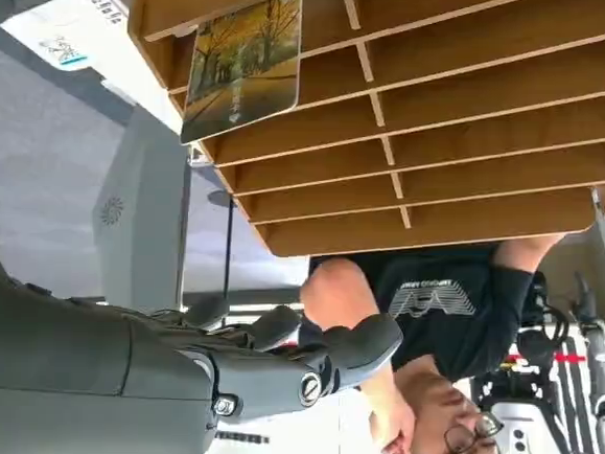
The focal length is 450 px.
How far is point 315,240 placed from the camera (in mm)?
306

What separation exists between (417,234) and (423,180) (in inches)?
1.49

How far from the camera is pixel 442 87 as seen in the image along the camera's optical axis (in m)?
0.220

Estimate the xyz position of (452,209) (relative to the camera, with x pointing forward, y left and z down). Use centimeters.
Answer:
(27.7, -8.9, -1.0)

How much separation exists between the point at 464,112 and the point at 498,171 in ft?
0.169

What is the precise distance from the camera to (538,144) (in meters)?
0.219

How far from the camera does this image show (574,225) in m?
0.252

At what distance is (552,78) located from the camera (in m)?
0.202

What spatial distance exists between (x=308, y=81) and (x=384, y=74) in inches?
1.47

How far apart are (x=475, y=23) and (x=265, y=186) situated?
0.137 m

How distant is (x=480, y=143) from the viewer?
23.0cm

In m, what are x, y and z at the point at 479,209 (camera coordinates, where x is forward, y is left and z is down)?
(0.272, -0.102, -0.010)

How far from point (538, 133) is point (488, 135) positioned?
0.070ft

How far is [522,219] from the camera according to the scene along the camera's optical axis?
26.2 cm

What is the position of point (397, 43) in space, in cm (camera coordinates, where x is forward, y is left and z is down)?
(20.8, -4.3, -8.3)

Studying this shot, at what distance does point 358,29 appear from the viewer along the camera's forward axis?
19.0 cm

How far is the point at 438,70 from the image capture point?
0.647 ft
